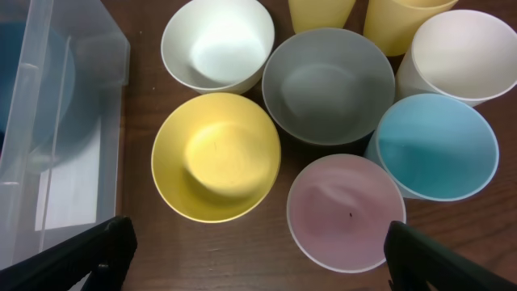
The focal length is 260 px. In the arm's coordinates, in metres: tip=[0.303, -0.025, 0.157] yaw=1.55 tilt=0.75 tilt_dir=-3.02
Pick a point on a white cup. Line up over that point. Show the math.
White cup: at (218, 40)
Going straight down, the gripper lands at: (279, 232)
Offset right in the image ≈ -0.069 m
Offset up in the image ≈ 0.221 m
Image right, in the arm's axes = (cos(yaw), sin(yaw)) = (cos(1.55), sin(1.55)) = (0.021, 1.000)
Image up, in the arm's axes = (-sin(yaw), cos(yaw)) = (-1.000, 0.021)
Move = offset right × image right + offset up × image up = -0.069 × (0.021, 1.000) + 0.221 × (-1.000, 0.021) = (-0.222, -0.064) m
Target = tip + move = (0.303, -0.025) + (-0.222, -0.064) = (0.081, -0.089) m
Length of the move = √((-0.222)² + (-0.064)²) = 0.231 m
Lined up before the move (within 0.02 m)? 0.231 ≥ 0.02, so no
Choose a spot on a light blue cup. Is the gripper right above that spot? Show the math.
Light blue cup: at (433, 146)
Going straight down, the gripper lands at: (279, 232)
Offset right in the image ≈ 0.138 m
Offset up in the image ≈ 0.074 m
Image right, in the arm's axes = (cos(yaw), sin(yaw)) = (cos(1.55), sin(1.55)) = (0.021, 1.000)
Image up, in the arm's axes = (-sin(yaw), cos(yaw)) = (-1.000, 0.021)
Move = offset right × image right + offset up × image up = 0.138 × (0.021, 1.000) + 0.074 × (-1.000, 0.021) = (-0.071, 0.140) m
Target = tip + move = (0.303, -0.025) + (-0.071, 0.140) = (0.232, 0.115) m
Length of the move = √((-0.071)² + 0.140²) = 0.157 m
Lined up (within 0.02 m)? 0.157 ≥ 0.02, so no
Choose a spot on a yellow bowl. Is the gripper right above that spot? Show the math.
Yellow bowl: at (216, 157)
Going straight down, the gripper lands at: (279, 232)
Offset right in the image ≈ -0.066 m
Offset up in the image ≈ 0.076 m
Image right, in the arm's axes = (cos(yaw), sin(yaw)) = (cos(1.55), sin(1.55)) = (0.021, 1.000)
Image up, in the arm's axes = (-sin(yaw), cos(yaw)) = (-1.000, 0.021)
Move = offset right × image right + offset up × image up = -0.066 × (0.021, 1.000) + 0.076 × (-1.000, 0.021) = (-0.077, -0.064) m
Target = tip + move = (0.303, -0.025) + (-0.077, -0.064) = (0.226, -0.089) m
Length of the move = √((-0.077)² + (-0.064)²) = 0.100 m
Lined up (within 0.02 m)? 0.100 ≥ 0.02, so no
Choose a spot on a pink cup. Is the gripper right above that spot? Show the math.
Pink cup: at (345, 202)
Going straight down, the gripper lands at: (279, 232)
Offset right in the image ≈ 0.062 m
Offset up in the image ≈ 0.028 m
Image right, in the arm's axes = (cos(yaw), sin(yaw)) = (cos(1.55), sin(1.55)) = (0.021, 1.000)
Image up, in the arm's axes = (-sin(yaw), cos(yaw)) = (-1.000, 0.021)
Move = offset right × image right + offset up × image up = 0.062 × (0.021, 1.000) + 0.028 × (-1.000, 0.021) = (-0.027, 0.063) m
Target = tip + move = (0.303, -0.025) + (-0.027, 0.063) = (0.276, 0.038) m
Length of the move = √((-0.027)² + 0.063²) = 0.069 m
Lined up (within 0.02 m)? 0.069 ≥ 0.02, so no
